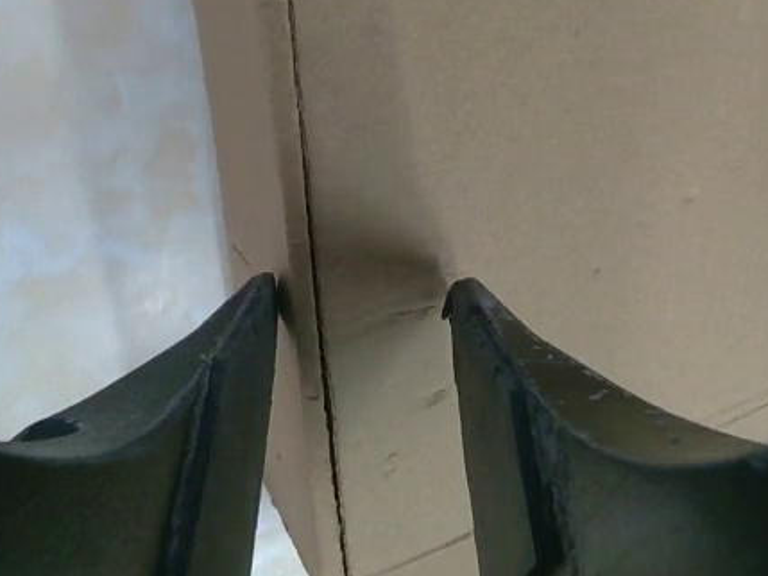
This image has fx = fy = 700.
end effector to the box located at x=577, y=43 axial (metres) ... 0.043
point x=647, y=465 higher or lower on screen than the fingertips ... lower
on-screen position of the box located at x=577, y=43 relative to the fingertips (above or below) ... above
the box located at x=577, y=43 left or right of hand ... right
